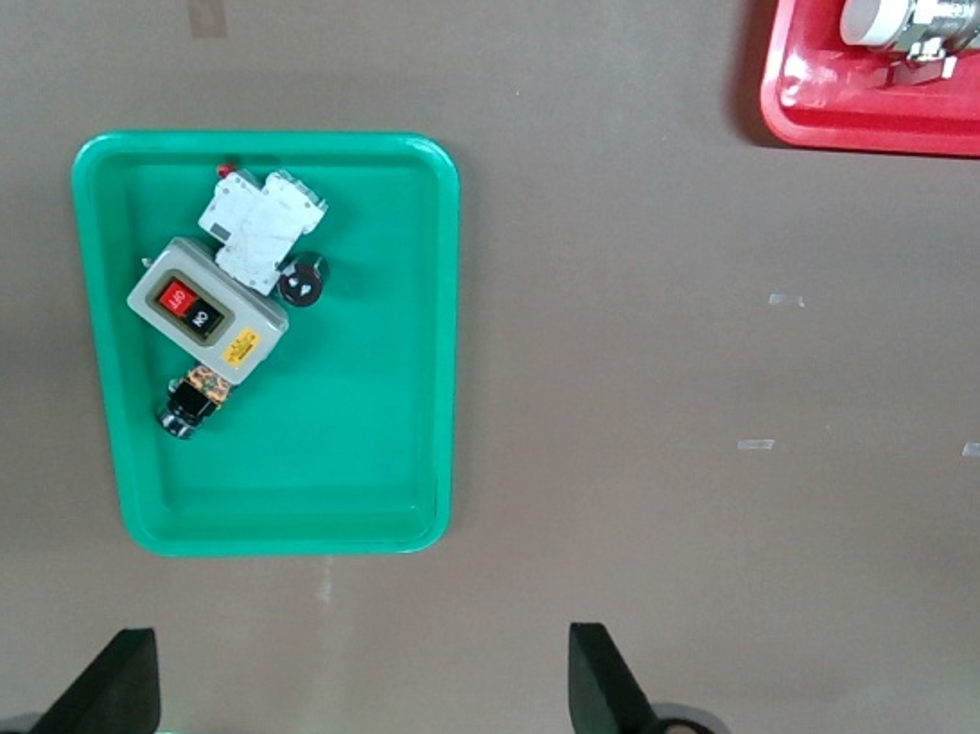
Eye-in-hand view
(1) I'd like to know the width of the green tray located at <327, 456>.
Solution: 26.3 centimetres
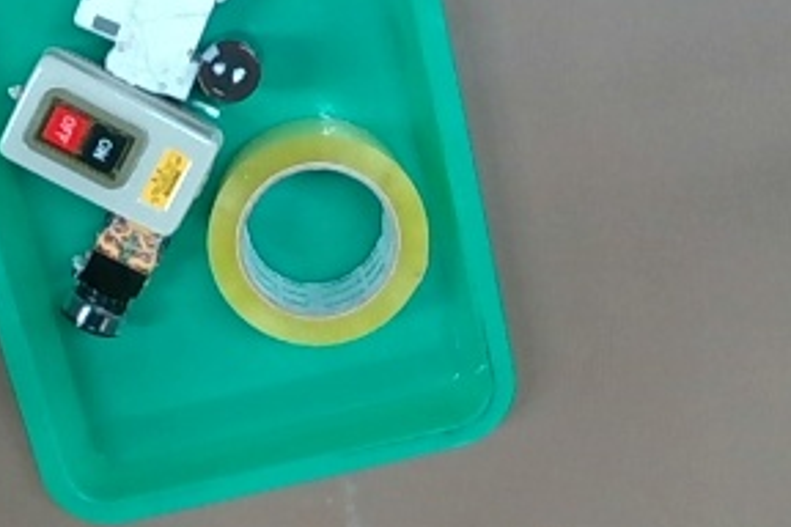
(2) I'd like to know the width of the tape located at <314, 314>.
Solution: 11.5 centimetres
